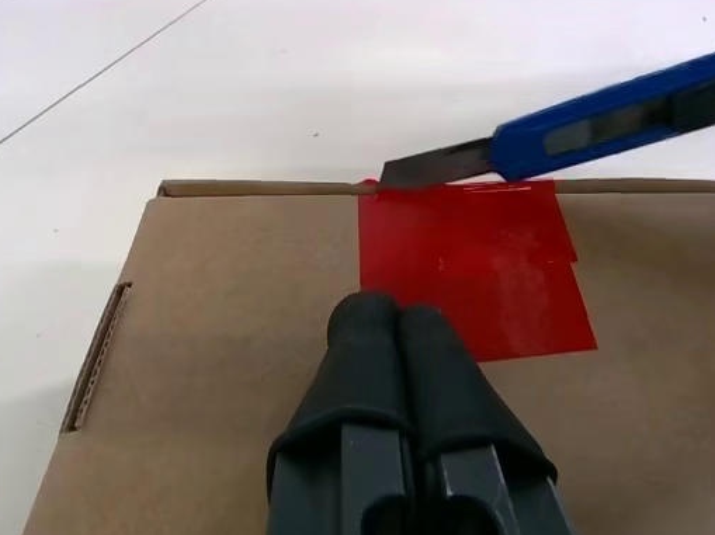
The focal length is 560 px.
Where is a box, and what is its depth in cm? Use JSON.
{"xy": [667, 427], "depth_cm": 9.6}
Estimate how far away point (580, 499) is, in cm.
8.6
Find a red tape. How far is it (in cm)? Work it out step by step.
Location: (483, 252)
Opposite edges: (362, 282), (570, 263)
Span in pixels = √((570 - 362)² + (282 - 263)²) = 209 px
Actual span ≈ 4.7 cm
Distance from the camera = focal length × actual span / span in pixels = 560 × 4.7 / 209 = 12.6 cm
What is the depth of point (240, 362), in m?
0.106
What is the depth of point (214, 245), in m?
0.130
